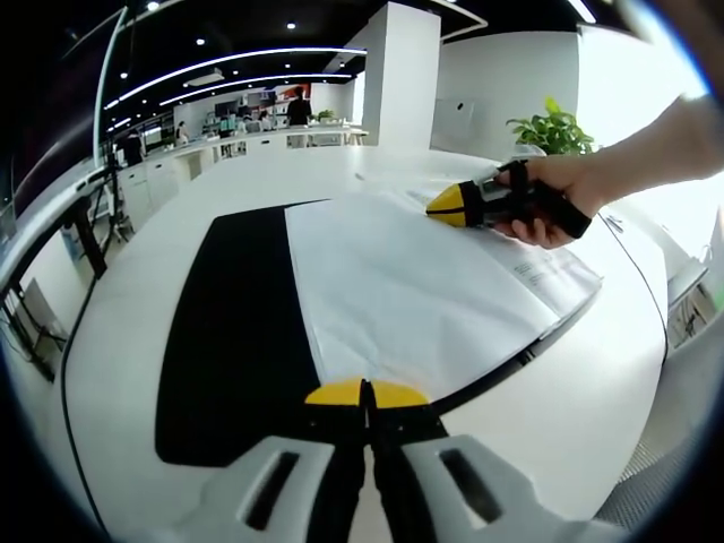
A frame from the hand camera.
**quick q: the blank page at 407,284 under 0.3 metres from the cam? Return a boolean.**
True

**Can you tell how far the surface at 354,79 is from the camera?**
Approx. 5.19 metres

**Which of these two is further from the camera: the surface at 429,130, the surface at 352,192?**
The surface at 429,130

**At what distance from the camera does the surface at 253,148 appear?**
Approx. 1.84 metres

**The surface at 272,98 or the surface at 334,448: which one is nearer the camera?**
The surface at 334,448

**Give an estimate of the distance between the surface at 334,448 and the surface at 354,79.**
Approx. 7.56 metres

